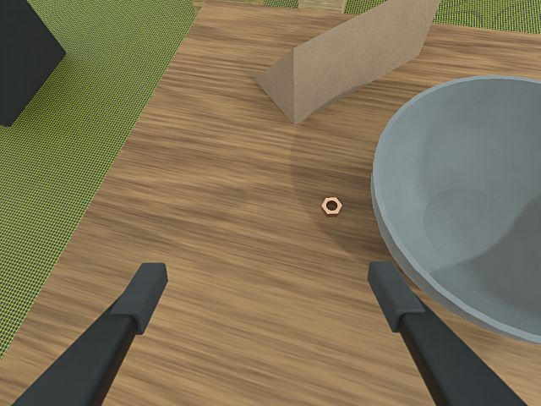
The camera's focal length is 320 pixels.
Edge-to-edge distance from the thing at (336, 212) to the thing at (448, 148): 3.0 centimeters
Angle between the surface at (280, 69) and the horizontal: 90°
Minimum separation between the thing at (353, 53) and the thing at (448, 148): 6.9 centimeters
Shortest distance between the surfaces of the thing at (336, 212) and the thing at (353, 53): 7.7 centimeters
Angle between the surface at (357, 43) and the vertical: 0°
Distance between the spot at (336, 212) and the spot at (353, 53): 12.4 centimeters
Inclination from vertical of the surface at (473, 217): 90°
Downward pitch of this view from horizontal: 64°
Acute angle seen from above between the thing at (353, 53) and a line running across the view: 32°
